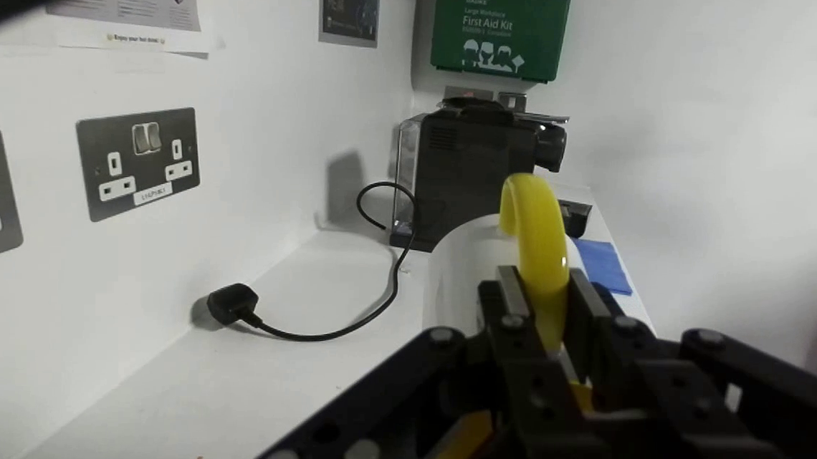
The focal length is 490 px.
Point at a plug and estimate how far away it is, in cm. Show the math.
Location: (232, 301)
Opposite edges: (229, 285), (237, 320)
Span in pixels = √((237 - 229)² + (320 - 285)²) = 36 px
Physical span ≈ 4.2 cm
Depth = focal length × physical span / span in pixels = 490 × 4.2 / 36 = 57.2 cm
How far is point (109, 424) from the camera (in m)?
0.426
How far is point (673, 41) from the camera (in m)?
1.294
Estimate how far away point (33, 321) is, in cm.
37.9
